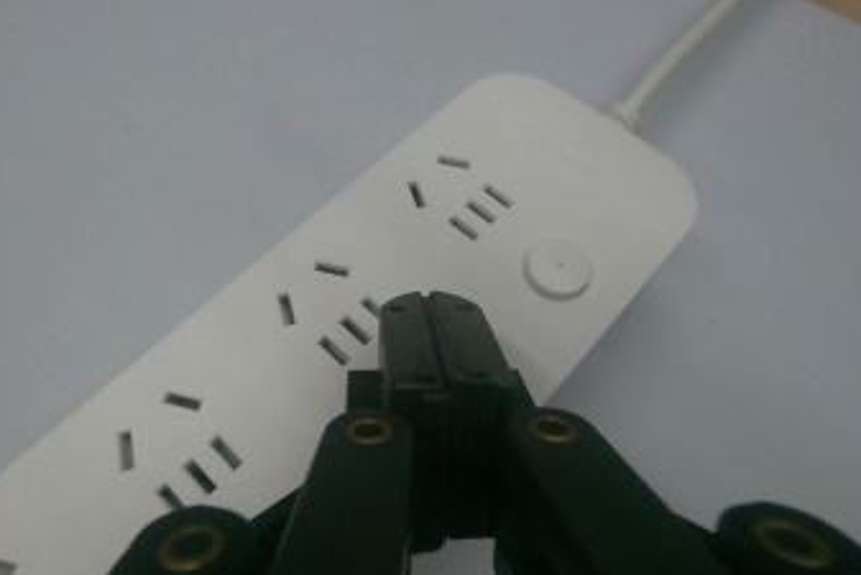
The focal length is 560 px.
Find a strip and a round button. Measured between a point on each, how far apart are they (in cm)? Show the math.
Strip: at (335, 330), depth: about 11.8 cm
Round button: at (558, 269), depth: about 12.3 cm
Difference across the image: about 5.1 cm
Depth difference = 12.3 - 11.8 = 0.5 cm
Total distance = sqrt(difference across the image^2 + depth difference^2) = sqrt(5.1^2 + 0.5^2) = 5.1 cm
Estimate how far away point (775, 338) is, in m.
0.151
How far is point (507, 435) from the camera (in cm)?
6.9
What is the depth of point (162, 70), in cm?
19.6
